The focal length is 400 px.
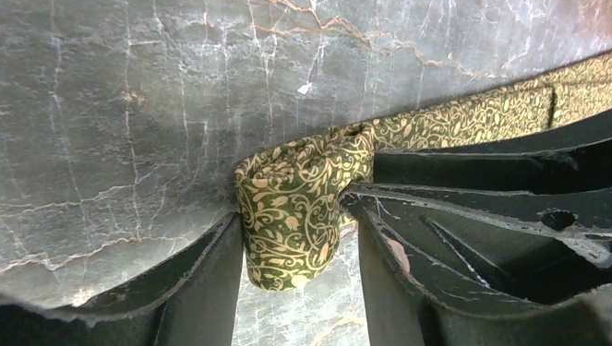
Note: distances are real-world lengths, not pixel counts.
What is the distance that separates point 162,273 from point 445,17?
0.193 meters

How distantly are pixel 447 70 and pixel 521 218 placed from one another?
12.1 centimetres

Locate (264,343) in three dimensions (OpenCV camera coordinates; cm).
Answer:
(-2.0, 8.4, 19.5)

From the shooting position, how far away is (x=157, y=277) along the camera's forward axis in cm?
8.6

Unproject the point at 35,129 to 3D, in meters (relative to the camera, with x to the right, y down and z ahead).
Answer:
(-0.074, -0.012, 0.108)

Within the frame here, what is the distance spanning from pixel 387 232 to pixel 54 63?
0.341ft

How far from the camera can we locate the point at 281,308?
0.195 meters

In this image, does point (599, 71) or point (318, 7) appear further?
point (599, 71)

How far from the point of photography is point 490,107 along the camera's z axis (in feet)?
0.829

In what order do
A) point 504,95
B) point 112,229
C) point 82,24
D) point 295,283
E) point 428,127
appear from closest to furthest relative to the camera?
1. point 82,24
2. point 112,229
3. point 295,283
4. point 428,127
5. point 504,95

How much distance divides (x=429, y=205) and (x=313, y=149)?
0.050 meters

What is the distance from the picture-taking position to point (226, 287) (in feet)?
0.373

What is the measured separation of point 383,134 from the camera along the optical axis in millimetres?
192

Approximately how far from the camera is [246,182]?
0.462ft

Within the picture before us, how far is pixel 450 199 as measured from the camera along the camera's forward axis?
146 mm

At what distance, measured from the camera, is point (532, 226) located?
5.03 inches

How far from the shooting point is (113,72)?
0.116 meters

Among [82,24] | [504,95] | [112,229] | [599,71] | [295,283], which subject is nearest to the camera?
[82,24]

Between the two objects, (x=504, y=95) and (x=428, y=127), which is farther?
(x=504, y=95)

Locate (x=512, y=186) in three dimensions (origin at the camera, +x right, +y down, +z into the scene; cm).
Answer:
(8.4, 0.6, 16.2)

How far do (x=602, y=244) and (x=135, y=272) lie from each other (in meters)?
0.152

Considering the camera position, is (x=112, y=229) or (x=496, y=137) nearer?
(x=112, y=229)
